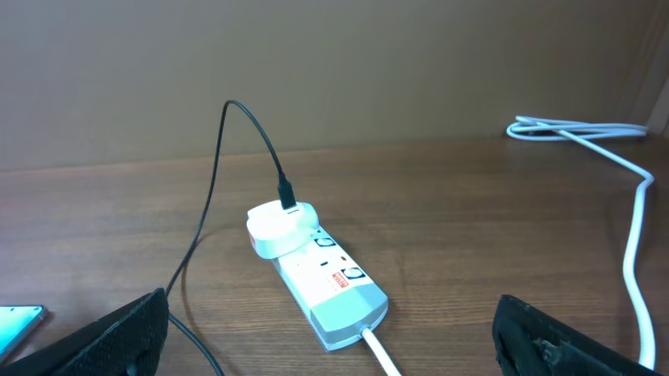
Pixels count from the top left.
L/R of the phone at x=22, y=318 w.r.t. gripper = Left.
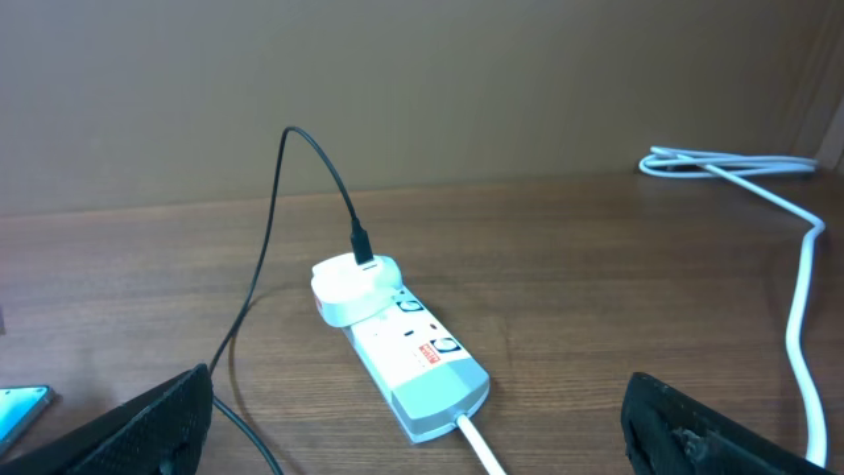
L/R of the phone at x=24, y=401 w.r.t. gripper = Left.
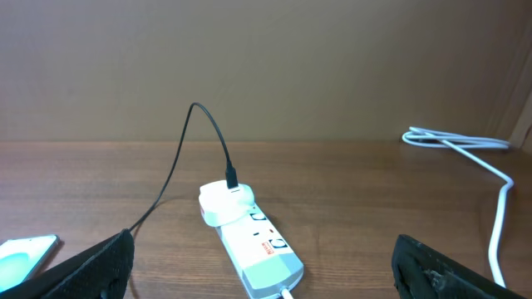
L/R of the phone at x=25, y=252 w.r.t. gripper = Left.
